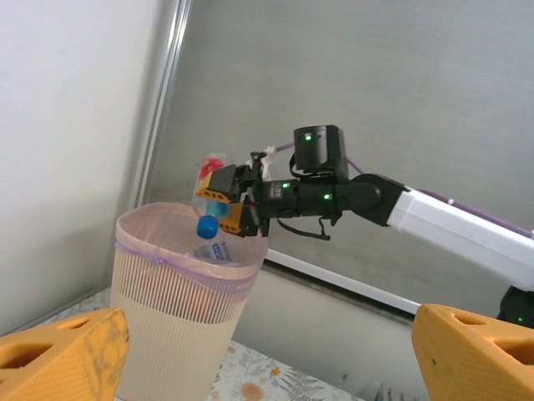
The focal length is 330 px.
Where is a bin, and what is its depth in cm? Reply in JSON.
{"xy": [180, 301], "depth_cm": 49.2}
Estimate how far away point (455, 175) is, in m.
0.721
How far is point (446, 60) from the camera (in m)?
0.691
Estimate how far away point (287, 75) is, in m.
0.781
